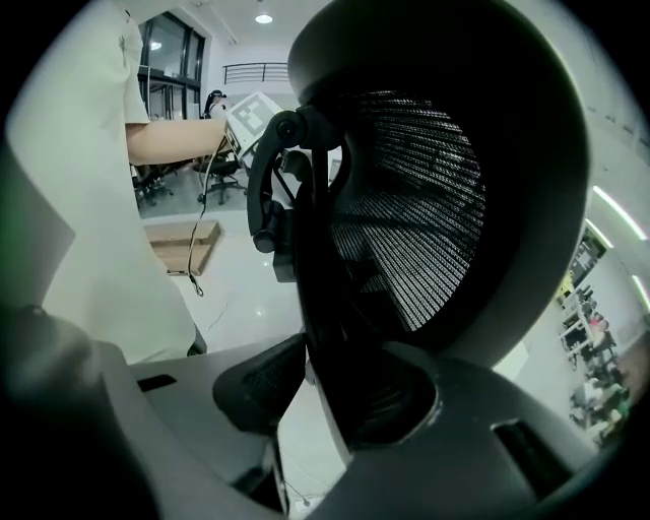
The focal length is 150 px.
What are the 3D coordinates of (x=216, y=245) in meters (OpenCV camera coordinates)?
(-1.215, -0.154, 1.518)

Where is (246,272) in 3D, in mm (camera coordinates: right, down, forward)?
(-730, 126, 1330)

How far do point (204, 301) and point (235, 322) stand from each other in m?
0.365

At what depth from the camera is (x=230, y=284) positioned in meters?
1.216

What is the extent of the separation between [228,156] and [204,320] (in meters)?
2.030

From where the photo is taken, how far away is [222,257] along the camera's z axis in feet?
4.647

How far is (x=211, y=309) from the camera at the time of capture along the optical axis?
1.034 m

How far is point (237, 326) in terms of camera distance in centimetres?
97.8

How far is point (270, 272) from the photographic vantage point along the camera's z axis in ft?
4.489

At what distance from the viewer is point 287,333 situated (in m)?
1.005

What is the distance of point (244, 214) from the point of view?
1.631 m

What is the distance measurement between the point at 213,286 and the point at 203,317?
0.946ft

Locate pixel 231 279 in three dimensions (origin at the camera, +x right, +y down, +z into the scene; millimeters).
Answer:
(-847, 187, 1255)

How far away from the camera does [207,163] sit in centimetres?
144.2

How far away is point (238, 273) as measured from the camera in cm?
130.9
